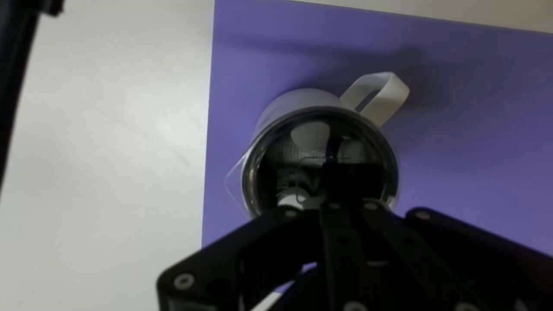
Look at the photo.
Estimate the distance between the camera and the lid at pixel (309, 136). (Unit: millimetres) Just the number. 175
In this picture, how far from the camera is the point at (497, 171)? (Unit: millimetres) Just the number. 278
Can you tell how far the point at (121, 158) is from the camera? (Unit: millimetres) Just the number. 277
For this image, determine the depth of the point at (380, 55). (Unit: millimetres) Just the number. 247
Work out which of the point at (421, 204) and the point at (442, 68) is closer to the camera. point at (442, 68)
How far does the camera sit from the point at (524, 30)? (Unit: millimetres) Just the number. 242
